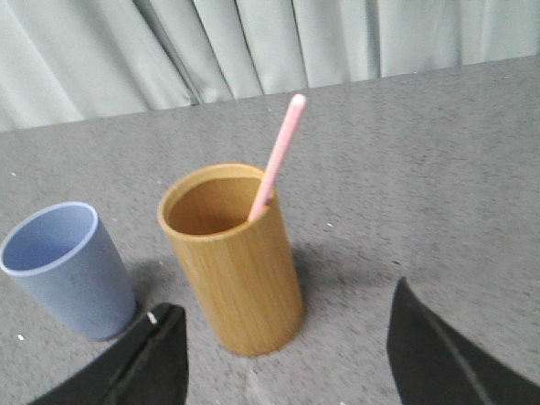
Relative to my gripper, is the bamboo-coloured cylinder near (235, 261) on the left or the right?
Left
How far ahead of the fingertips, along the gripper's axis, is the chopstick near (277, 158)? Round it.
Around 6 inches
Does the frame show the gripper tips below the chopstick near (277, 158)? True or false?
True
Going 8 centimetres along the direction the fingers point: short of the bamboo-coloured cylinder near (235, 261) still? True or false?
True
